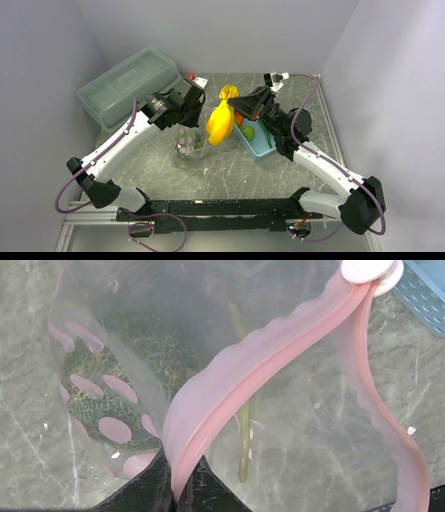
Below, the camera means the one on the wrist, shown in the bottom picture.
What distance is pixel 313,379 from the camera at? (Unit: centimetres)
around 40.8cm
Would you say pixel 14,351 lies more than 30cm from where the camera is? Yes or no?
yes
What's the depth to pixel 165,480? (Unit: centimetres)
around 9.7cm
If I'm looking through this camera, how far away is pixel 424,432? (Unit: centimetres)
around 42.8cm
